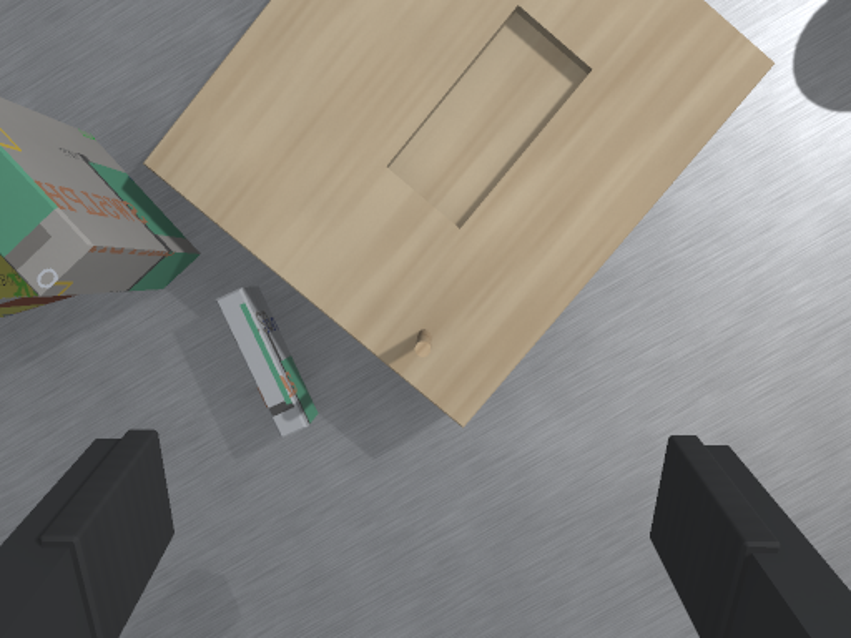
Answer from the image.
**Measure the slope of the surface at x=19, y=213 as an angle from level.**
0°

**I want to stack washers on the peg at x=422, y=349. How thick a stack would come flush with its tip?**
3 centimeters

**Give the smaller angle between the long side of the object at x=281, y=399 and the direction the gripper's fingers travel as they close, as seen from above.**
65°

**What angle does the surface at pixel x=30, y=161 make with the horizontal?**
90°

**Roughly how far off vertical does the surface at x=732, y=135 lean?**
90°

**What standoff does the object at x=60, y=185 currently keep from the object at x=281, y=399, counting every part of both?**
2 centimeters

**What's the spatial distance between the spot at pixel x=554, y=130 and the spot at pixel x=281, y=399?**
12 centimeters

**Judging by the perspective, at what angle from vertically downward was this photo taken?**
4°

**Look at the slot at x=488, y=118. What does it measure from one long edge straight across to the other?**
3 centimeters

